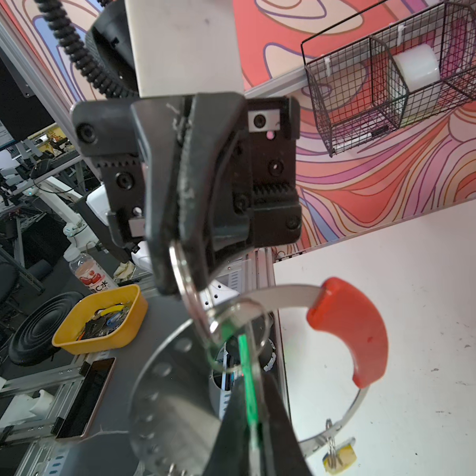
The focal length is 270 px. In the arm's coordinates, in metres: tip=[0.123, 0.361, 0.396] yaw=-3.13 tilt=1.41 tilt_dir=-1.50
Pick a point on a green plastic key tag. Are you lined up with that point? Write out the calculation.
Green plastic key tag: pixel (248, 371)
Where the gripper would land if it went straight down: (246, 390)
Error right in the image ≈ 0.008 m
Error up in the image ≈ -0.005 m (measured parallel to the ground, though from here the point appears above the landing spot)
Image right, in the arm's axes = (cos(yaw), sin(yaw)) = (cos(-3.13), sin(-3.13)) = (-1.000, -0.012)
Image up, in the arm's axes = (-sin(yaw), cos(yaw)) = (0.012, -1.000)
Move = error right · image right + error up · image up = 0.008 · (-1.000, -0.012) + (-0.005) · (0.012, -1.000) = (-0.008, 0.005) m
New position = tip + move = (0.123, 0.361) + (-0.008, 0.005) = (0.115, 0.366) m
Length of the move = √((-0.008)² + 0.005²) = 0.009 m
Lined up (within 0.02 m)? 0.009 < 0.02, so yes
